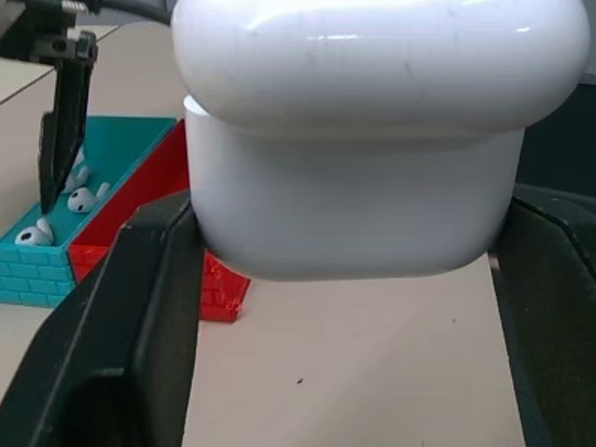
The camera is separated from the spot at pixel 131,266 by 7.3 centimetres.
In camera coordinates, the spot at pixel 189,82 has a depth of 6.9 centimetres.
In the real scene, the spot at pixel 521,323 and the spot at pixel 131,266 are separated by 5.5 centimetres, point to point.
